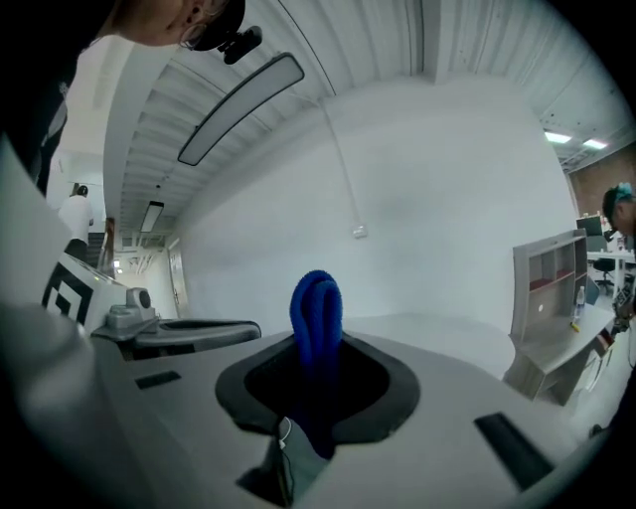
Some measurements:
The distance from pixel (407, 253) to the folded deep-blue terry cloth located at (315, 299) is 88.0 cm.
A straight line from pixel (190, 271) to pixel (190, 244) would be 46.3 cm long.
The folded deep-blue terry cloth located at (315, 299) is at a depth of 9.0 cm.
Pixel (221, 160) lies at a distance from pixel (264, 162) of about 72.7 cm.
